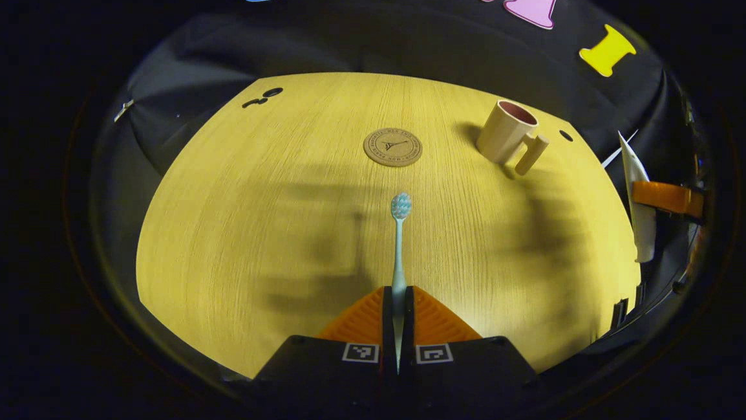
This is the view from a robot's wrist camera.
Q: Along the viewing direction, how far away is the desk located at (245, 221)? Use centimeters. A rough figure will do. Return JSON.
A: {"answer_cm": 19}
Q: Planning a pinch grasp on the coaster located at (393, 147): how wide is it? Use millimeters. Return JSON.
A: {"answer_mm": 88}
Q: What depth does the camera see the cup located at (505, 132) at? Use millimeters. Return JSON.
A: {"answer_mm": 277}
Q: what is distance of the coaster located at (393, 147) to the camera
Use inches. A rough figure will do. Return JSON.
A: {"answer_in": 12}
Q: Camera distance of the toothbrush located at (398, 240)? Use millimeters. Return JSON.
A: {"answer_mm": 151}
